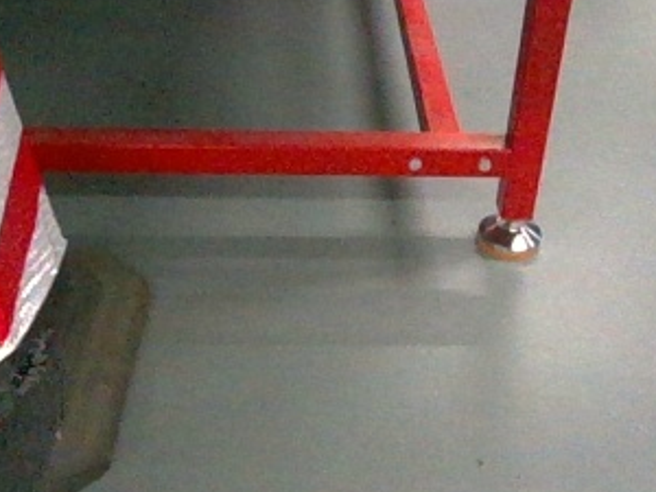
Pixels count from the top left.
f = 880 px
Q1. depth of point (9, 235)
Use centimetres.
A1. around 77.9 centimetres

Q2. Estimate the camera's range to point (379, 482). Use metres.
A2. around 0.809 metres

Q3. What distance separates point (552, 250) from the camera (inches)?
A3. around 43.1 inches

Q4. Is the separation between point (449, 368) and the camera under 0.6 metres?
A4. no

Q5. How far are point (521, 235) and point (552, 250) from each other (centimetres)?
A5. around 5.2 centimetres

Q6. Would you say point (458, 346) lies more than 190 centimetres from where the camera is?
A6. no

